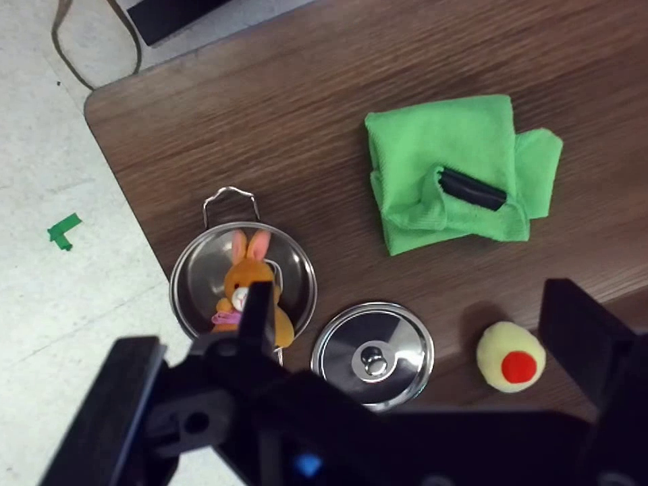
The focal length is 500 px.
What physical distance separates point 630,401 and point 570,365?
5.9 cm

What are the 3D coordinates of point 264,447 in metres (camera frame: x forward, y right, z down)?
(0.103, -0.012, 0.043)

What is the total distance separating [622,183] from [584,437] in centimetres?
33.4

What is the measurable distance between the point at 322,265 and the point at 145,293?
31.25 inches

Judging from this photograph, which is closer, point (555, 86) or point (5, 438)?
point (555, 86)

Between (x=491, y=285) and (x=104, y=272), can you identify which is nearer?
(x=491, y=285)

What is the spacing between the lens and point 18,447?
3.739 ft

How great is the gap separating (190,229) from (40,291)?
33.74 inches

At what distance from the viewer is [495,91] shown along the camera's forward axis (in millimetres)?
342

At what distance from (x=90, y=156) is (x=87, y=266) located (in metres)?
0.23

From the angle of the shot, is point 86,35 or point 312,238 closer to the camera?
point 312,238

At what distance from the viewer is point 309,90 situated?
33.2 cm

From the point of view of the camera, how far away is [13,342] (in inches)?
41.91

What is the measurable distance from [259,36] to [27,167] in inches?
33.10

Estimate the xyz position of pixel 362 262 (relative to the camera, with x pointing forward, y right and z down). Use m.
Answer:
(0.365, 0.029, 0.014)

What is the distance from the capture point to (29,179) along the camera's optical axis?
97.6 cm

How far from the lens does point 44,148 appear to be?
963 mm

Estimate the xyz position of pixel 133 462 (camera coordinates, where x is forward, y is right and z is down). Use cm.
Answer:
(8.1, -3.1, 3.6)

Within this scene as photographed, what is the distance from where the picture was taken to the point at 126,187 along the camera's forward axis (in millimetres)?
338

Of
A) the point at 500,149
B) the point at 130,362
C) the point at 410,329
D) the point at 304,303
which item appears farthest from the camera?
the point at 410,329

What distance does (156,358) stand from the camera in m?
0.11

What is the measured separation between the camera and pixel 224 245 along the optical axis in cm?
34.1

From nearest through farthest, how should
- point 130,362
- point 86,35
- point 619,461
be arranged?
point 619,461 → point 130,362 → point 86,35
